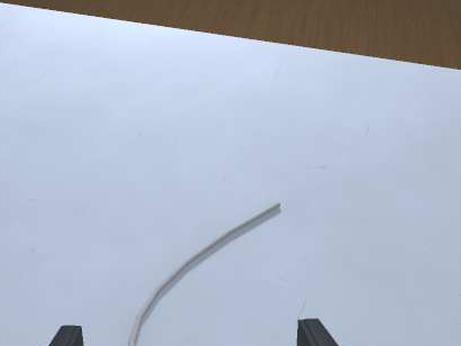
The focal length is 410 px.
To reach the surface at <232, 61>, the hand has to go right.
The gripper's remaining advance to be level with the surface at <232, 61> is 306 millimeters.
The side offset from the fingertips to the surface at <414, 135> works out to 198 millimeters right.
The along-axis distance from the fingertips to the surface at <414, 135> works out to 220 millimeters.
